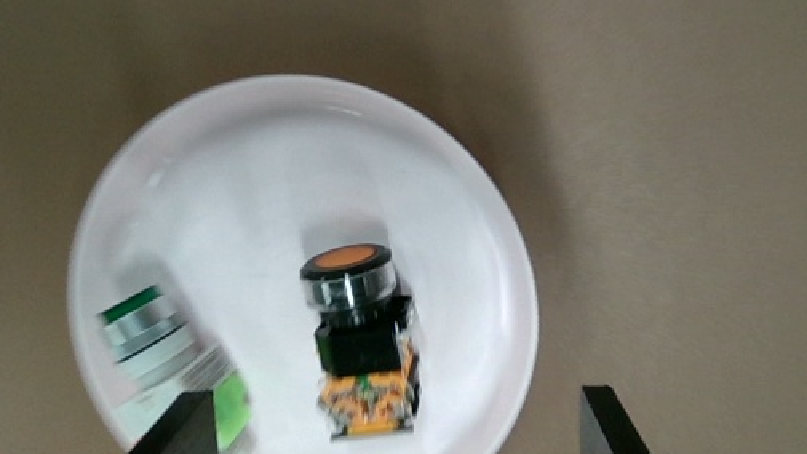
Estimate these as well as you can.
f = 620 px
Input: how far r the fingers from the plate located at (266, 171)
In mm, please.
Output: 115
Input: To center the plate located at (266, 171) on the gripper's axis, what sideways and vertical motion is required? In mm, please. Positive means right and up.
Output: [-56, 51]
